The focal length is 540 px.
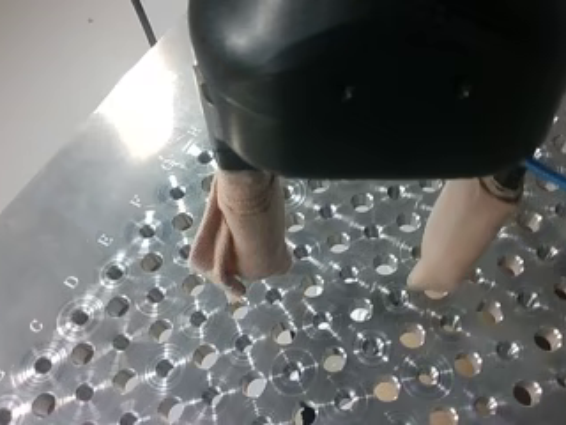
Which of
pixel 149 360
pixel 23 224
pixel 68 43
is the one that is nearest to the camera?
pixel 149 360

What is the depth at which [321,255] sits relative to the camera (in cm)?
20.3

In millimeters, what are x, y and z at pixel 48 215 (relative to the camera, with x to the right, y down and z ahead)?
(-96, 1, 232)

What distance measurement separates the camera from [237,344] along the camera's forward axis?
191 millimetres

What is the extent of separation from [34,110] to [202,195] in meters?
1.150

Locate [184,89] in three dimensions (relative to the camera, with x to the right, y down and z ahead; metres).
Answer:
(-0.045, -0.057, 0.256)

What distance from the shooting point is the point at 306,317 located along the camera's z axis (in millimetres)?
192

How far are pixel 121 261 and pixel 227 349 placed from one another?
58 mm

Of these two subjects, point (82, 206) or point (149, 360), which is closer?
point (149, 360)

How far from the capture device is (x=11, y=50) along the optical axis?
134.6cm

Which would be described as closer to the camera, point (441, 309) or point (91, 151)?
point (441, 309)

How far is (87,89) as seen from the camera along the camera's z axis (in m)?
1.244

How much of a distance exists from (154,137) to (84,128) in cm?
3.4

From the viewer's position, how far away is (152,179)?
9.17 inches

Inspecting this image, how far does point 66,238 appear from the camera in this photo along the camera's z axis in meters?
0.224

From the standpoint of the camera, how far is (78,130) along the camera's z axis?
0.253m

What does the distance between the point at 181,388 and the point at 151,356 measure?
0.055 feet

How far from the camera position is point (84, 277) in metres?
0.214

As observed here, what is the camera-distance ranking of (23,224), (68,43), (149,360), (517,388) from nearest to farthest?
(517,388) < (149,360) < (23,224) < (68,43)

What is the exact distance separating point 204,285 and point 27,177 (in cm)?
106.0

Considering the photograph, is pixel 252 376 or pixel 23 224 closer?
pixel 252 376

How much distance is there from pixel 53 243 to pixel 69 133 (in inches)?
40.97

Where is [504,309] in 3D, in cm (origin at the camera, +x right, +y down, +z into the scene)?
(7.7, 3.4, 18.2)
